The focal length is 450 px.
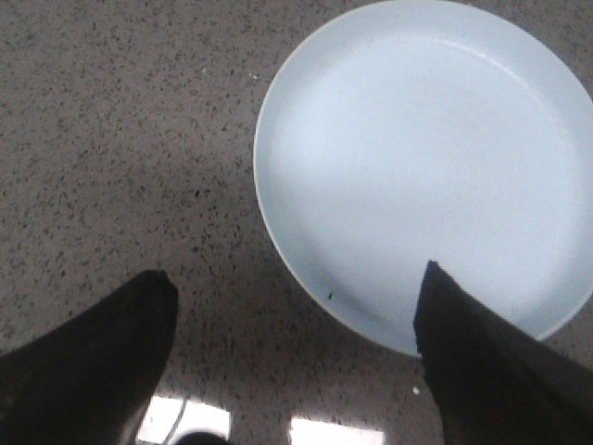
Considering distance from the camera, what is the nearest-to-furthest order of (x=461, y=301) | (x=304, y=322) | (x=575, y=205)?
(x=461, y=301) → (x=304, y=322) → (x=575, y=205)

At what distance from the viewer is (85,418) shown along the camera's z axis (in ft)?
0.249

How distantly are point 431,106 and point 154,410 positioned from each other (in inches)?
8.38

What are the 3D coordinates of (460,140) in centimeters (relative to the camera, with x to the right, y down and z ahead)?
(9.1, -3.5, 25.6)

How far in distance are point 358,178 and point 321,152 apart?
0.081 feet

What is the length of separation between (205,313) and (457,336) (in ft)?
0.505

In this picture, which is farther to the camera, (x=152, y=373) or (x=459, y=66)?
(x=459, y=66)

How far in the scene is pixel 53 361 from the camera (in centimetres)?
7.1

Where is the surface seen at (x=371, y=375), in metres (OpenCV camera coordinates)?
(0.035, 0.084, 0.219)

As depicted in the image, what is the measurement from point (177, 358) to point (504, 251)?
17.4cm

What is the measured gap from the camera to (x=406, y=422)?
215 millimetres

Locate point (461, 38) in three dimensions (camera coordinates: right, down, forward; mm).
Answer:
(94, -94, 262)

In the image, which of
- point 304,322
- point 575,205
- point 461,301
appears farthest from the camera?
point 575,205

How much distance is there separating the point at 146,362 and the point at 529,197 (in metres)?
0.225

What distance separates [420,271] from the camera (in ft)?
0.769

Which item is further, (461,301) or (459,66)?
(459,66)

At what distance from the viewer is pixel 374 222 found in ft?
0.789

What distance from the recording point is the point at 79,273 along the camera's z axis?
223mm

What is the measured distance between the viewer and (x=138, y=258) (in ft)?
0.745

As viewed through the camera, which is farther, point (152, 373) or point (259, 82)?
point (259, 82)

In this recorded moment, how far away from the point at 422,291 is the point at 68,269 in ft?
0.597

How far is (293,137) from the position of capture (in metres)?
0.244

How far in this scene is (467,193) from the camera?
248 mm
